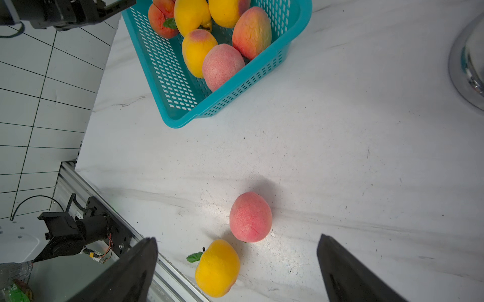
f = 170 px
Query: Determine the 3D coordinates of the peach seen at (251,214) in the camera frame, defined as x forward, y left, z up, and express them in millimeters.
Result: (260, -24, -91)
